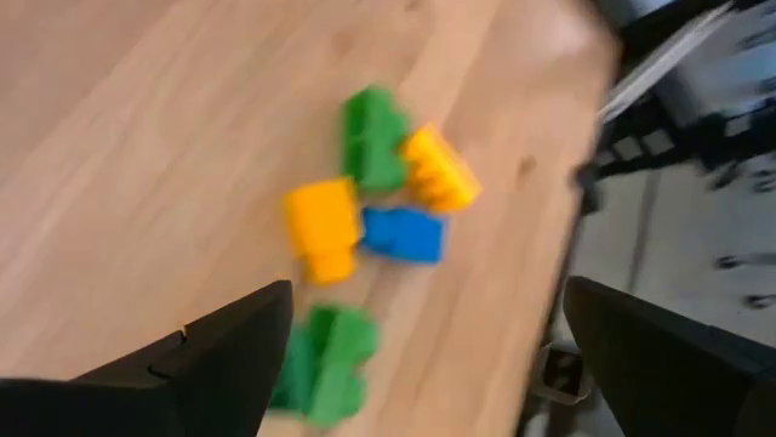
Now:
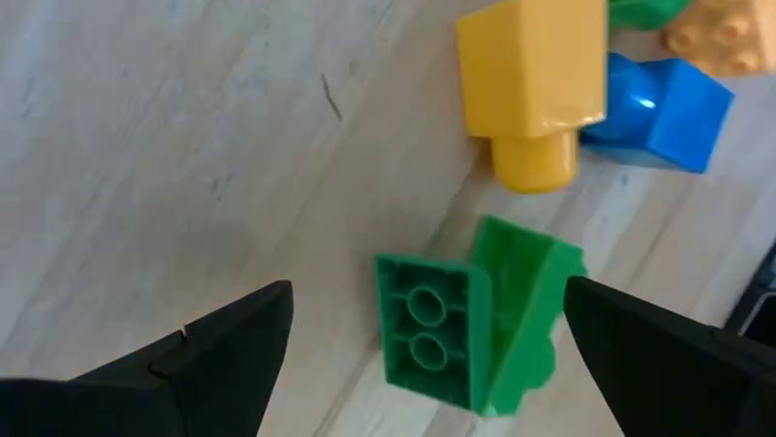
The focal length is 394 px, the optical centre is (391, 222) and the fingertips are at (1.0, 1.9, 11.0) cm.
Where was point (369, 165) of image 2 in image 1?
[232, 278]
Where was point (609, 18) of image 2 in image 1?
[357, 192]
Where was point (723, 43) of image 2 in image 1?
[438, 194]
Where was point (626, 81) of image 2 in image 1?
[375, 221]
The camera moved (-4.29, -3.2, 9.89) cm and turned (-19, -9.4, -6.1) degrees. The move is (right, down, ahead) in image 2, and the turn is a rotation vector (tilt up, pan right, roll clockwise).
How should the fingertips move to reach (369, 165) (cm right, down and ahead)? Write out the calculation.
Same point in image 1: (232, 278)
Lens distortion: small
Corrected for the turn = (232, 278) rotated by (19, 9.4, 6.1) degrees = (304, 133)
Parallax in x = 304 - 369 = -65 px
Pixels from centre = 304 - 391 = -87 px
Depth = (focal length * move right - pixels from centre * move ahead) / parallax = (394 * (-4.29) - (-87) * 9.89) / (-65) = (-1690.26 - (-860.43)) / (-65) = -829.83 / (-65) = 12.8 cm
Right of the camera = (x - centre x) * depth / focal length = (369 - 391) * 12.8 / 394 = -0.7 cm
Down from the camera = (y - centre y) * depth / focal length = (165 - 222) * 12.8 / 394 = -1.9 cm
From the fingertips = (right, down, depth) - fingertips = (-0.7, -1.9, 12.8) - (1.0, 1.9, 11.0) = (-1.7, -3.8, 1.8) cm
Would closing now pinch that exact spot? no
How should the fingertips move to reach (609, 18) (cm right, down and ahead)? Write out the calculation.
Same point in image 1: (357, 192)
Lens distortion: small
Corrected for the turn = (357, 192) rotated by (19, 9.4, 6.1) degrees = (433, 52)
Parallax in x = 433 - 609 = -176 px
Pixels from centre = 433 - 391 = 42 px
Depth = (focal length * move right - pixels from centre * move ahead) / parallax = (394 * (-4.29) - 42 * 9.89) / (-176) = (-1690.26 - 415.38) / (-176) = -2105.64 / (-176) = 12.0 cm
Right of the camera = (x - centre x) * depth / focal length = (609 - 391) * 12.0 / 394 = 6.6 cm
Down from the camera = (y - centre y) * depth / focal length = (18 - 222) * 12.0 / 394 = -6.2 cm
From the fingertips = (right, down, depth) - fingertips = (6.6, -6.2, 12.0) - (1.0, 1.9, 11.0) = (5.6, -8.1, 1.0) cm
Would closing now pinch that exact spot? no
